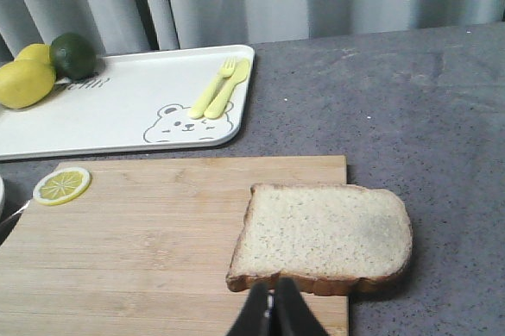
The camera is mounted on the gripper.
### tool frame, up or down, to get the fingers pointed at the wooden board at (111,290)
down

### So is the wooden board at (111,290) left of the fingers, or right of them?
left

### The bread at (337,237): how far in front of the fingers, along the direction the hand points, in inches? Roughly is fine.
8

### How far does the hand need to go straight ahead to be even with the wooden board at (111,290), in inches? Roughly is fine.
8

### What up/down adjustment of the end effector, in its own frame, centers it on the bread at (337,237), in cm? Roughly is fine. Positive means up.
-8

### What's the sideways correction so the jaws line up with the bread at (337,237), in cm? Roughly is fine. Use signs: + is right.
5

